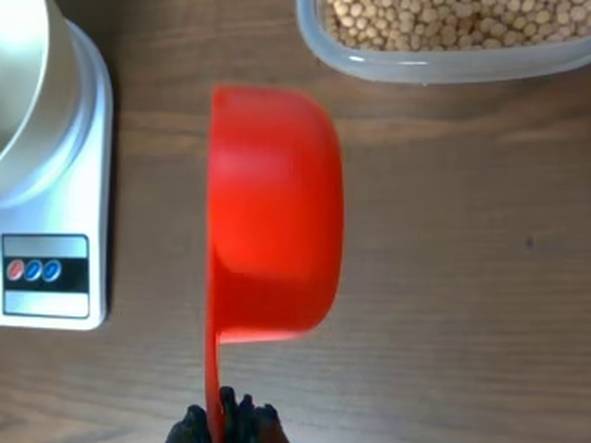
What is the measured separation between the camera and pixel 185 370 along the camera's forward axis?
0.371 meters

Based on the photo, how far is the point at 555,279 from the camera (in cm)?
34.6

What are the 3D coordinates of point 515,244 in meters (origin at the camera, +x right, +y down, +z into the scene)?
(0.120, 0.013, 0.351)

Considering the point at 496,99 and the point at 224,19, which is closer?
the point at 496,99

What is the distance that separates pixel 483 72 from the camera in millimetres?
296

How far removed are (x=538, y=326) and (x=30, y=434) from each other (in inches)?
12.94

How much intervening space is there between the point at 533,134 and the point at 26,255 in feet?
1.052

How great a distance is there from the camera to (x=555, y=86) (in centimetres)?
35.9

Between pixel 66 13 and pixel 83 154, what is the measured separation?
0.119m

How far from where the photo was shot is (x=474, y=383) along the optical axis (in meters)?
0.344

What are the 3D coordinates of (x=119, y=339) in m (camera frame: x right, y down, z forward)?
(-0.117, 0.079, 0.380)

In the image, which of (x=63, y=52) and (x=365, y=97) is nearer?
(x=63, y=52)

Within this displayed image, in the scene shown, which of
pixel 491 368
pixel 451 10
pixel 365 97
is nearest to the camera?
pixel 451 10

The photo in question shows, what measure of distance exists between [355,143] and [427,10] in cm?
8.7

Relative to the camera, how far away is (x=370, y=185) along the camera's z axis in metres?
0.368

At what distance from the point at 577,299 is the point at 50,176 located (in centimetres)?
31.8

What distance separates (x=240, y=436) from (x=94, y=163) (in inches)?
12.79

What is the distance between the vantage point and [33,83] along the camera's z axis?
1.226 ft

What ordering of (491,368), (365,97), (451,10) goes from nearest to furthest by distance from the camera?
(451,10), (491,368), (365,97)

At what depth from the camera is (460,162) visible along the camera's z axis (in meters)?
0.362

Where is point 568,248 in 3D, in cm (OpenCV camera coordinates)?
(14.6, 1.5, 34.7)

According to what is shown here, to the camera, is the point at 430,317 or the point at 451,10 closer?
the point at 451,10

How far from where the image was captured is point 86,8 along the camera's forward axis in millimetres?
415
